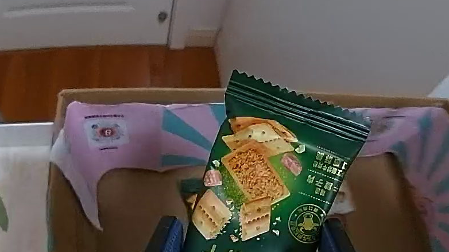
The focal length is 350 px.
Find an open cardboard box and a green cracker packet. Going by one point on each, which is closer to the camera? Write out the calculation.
Open cardboard box: at (80, 239), depth ≈ 18.1 cm
Green cracker packet: at (273, 208), depth ≈ 11.4 cm
Compare the depths: 11.4 < 18.1
Closer to the camera: green cracker packet
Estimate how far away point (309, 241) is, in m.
0.112
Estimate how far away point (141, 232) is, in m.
0.246
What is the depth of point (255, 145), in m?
0.117
